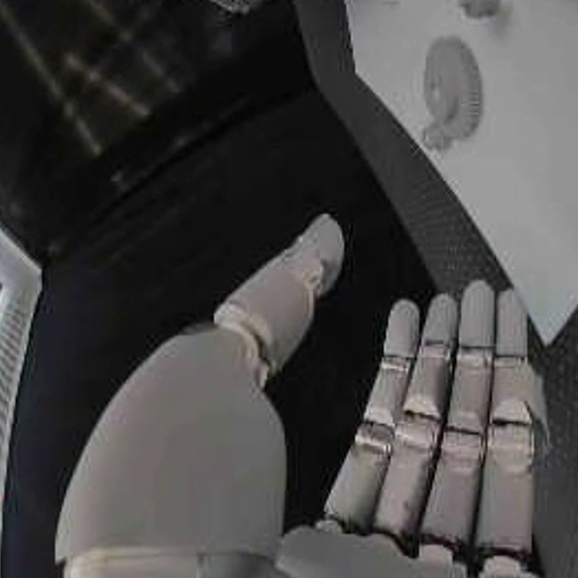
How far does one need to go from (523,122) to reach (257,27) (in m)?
1.553

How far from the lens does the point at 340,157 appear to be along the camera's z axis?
124.2 cm

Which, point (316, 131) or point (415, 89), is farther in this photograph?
point (316, 131)

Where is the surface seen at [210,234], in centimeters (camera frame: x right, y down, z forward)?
(-32.3, -18.6, 122.7)

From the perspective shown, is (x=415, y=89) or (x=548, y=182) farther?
(x=415, y=89)

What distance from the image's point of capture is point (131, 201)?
1677 mm

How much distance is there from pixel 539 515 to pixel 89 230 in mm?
2227

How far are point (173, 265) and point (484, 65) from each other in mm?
1216

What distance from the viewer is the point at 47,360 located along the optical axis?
120.6cm

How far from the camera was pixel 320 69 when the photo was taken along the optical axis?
1.824ft

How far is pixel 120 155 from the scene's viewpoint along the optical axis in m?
1.609

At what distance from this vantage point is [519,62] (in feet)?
0.405

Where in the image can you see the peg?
[479, 3]

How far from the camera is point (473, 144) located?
0.651ft

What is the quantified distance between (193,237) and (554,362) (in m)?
1.272

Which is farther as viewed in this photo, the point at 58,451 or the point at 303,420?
the point at 58,451

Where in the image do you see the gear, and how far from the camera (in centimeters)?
(451, 91), 18.3 centimeters

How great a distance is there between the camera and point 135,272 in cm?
128.2

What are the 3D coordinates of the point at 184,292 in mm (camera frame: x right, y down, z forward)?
(-396, 1, 1103)
